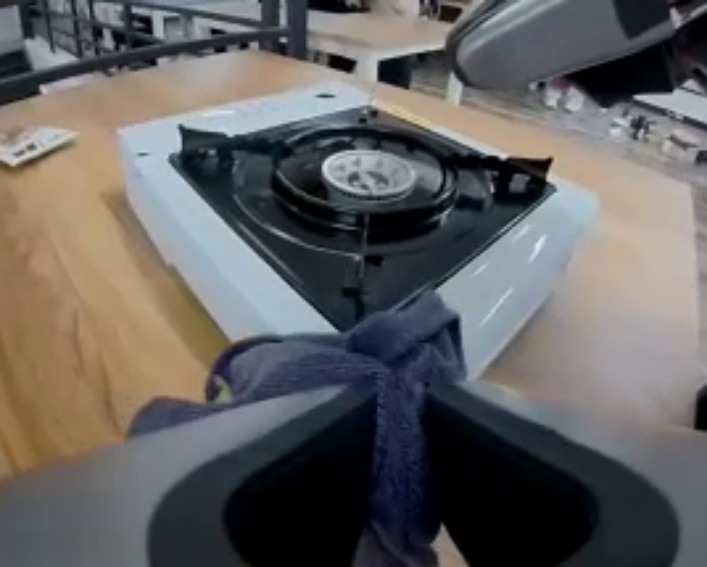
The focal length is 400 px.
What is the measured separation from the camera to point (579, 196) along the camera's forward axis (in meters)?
0.270

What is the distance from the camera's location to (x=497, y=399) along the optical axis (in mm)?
98

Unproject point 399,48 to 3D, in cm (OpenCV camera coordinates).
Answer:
(14.8, -78.2, 117.1)

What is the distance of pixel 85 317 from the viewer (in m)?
0.263

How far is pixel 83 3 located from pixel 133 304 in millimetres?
4023

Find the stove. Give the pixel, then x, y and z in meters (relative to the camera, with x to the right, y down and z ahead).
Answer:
(362, 191), at (0.006, -0.059, 0.251)

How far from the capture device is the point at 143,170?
0.259 metres

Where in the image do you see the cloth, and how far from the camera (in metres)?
(394, 428), 0.111 metres

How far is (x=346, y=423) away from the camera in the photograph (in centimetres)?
9.9

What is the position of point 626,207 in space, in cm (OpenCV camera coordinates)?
(32.7, -7.9, 40.9)

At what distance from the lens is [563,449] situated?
0.073 meters

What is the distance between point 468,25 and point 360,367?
0.402ft

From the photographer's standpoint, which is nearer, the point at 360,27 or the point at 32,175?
the point at 32,175

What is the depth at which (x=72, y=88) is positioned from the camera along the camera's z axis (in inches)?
23.84

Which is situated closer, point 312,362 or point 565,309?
point 312,362

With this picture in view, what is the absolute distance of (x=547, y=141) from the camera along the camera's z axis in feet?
1.769

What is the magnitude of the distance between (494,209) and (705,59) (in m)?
0.154

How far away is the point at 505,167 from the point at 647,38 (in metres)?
0.174

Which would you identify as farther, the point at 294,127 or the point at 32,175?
the point at 32,175
